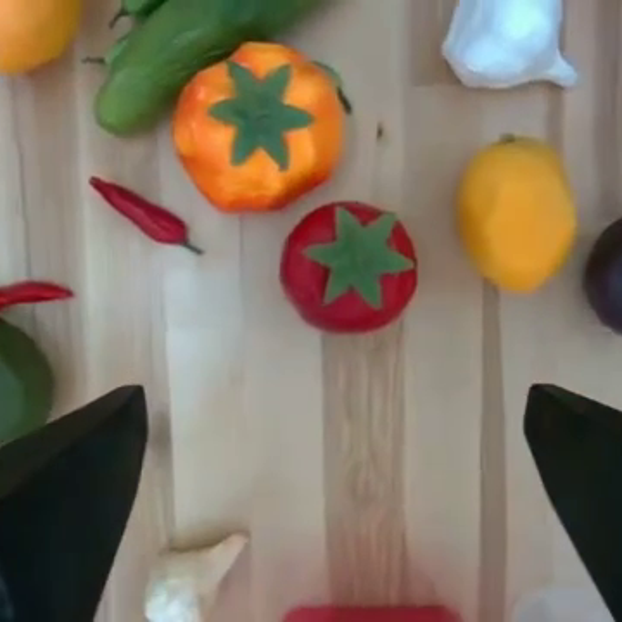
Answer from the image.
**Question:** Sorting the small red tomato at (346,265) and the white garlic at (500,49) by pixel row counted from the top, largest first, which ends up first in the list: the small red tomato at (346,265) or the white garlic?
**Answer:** the small red tomato

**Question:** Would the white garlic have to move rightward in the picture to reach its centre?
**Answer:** no

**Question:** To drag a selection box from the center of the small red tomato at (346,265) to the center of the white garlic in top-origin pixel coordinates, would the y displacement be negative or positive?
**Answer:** negative

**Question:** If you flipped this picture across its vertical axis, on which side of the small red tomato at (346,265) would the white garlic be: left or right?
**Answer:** left

